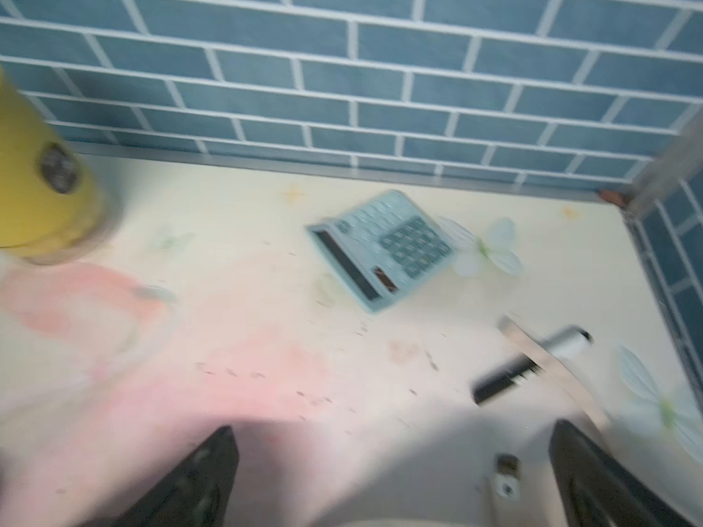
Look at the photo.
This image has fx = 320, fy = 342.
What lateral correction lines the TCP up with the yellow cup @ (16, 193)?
Left by 32.0 cm.
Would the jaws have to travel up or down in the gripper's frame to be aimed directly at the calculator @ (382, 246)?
Down.
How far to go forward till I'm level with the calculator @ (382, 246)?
Roughly 27.1 cm.
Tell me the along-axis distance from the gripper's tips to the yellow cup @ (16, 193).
Roughly 20.1 cm.
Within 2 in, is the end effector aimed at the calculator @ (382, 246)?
No.
